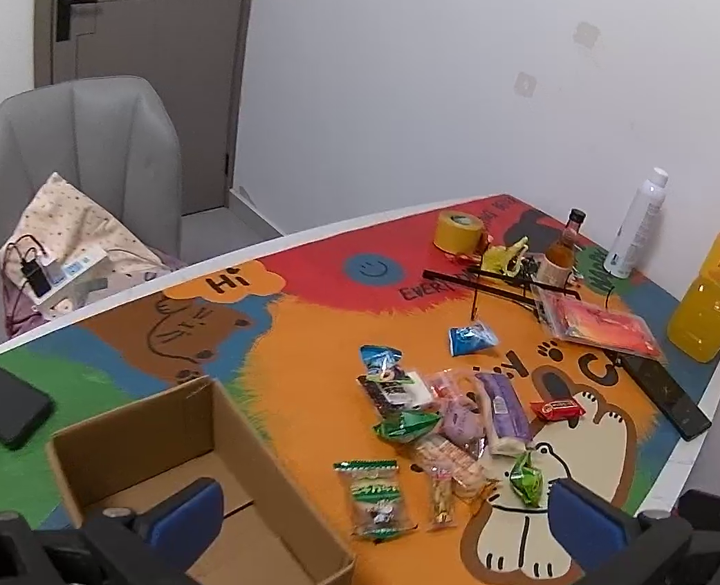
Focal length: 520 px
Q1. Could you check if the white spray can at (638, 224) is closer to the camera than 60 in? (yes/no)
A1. yes

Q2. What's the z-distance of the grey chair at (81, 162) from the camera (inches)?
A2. 41.2 in

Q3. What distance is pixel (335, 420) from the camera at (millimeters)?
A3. 540 mm

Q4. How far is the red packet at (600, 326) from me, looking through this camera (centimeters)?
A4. 74.6 cm

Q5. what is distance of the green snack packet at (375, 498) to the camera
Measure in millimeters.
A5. 441 mm

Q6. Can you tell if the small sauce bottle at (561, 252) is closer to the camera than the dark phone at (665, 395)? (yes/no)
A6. no

